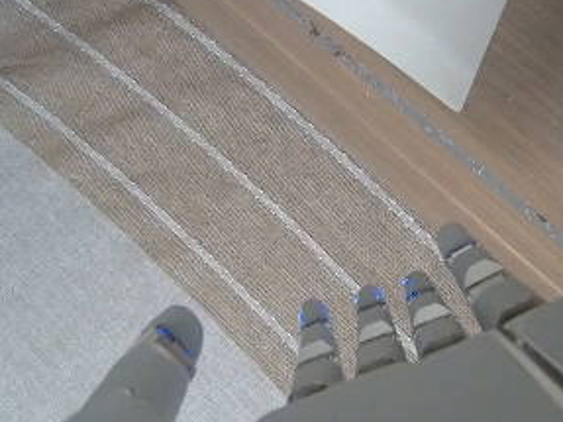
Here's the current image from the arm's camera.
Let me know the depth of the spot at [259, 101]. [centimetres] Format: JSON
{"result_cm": 64.0}
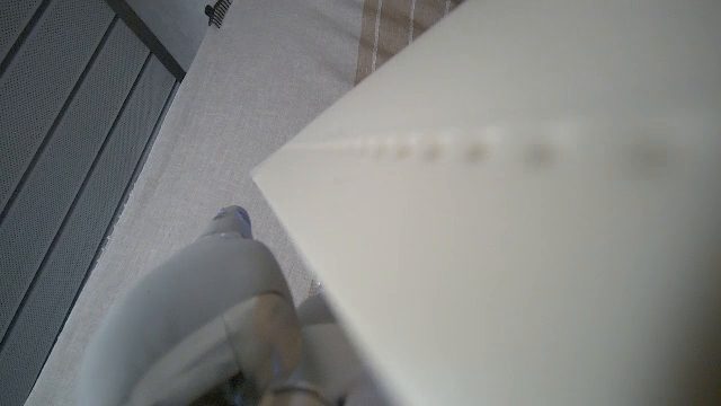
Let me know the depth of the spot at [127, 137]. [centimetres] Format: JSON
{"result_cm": 125.8}
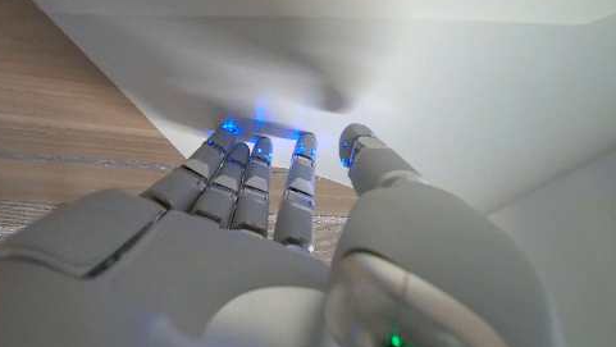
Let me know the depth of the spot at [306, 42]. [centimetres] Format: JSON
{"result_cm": 10.4}
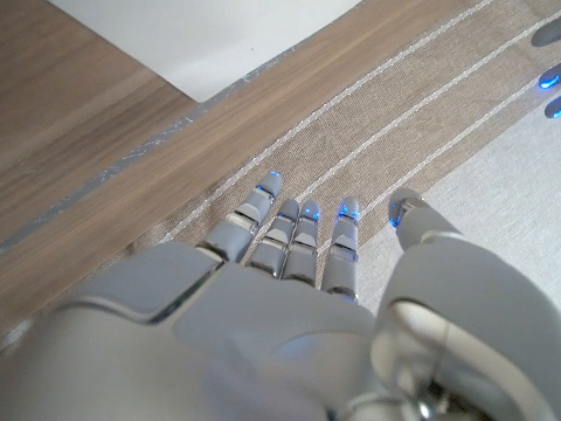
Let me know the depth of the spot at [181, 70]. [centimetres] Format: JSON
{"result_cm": 20.2}
